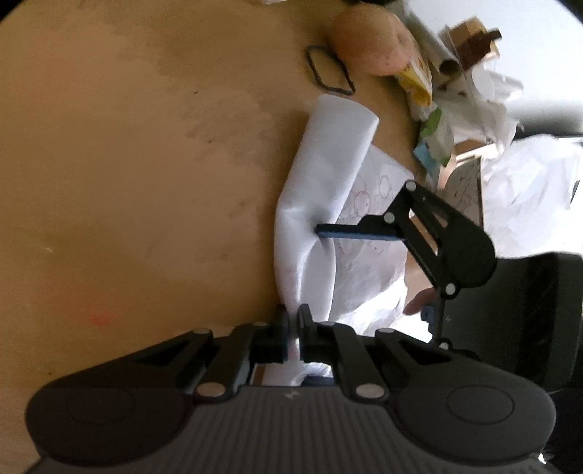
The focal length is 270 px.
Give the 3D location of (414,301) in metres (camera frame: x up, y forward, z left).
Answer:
(-0.043, 0.227, -0.115)

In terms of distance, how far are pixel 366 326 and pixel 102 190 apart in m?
0.23

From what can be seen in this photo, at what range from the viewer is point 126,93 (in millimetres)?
110

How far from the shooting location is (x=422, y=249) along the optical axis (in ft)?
0.59

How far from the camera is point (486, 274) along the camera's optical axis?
0.16 metres

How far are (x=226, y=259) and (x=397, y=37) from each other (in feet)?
0.79

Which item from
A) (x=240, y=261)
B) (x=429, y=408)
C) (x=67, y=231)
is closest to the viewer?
(x=429, y=408)

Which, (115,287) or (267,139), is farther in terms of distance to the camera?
(267,139)

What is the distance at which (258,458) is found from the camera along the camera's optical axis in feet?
0.13

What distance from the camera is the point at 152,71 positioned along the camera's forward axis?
11.8 centimetres

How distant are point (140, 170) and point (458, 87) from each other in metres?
0.42

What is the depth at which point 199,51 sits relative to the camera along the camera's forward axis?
0.14 meters

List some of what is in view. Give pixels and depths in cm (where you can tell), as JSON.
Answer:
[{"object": "bag", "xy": [321, 175], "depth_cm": 17.5}, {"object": "black elastic band", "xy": [330, 71]}]

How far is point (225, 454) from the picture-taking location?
0.132ft

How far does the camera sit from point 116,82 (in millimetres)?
105

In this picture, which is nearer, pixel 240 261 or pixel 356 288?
pixel 240 261

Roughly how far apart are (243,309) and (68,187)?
0.12 meters

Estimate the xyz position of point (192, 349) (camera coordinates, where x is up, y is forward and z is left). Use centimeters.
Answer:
(-3.0, 8.0, 3.0)
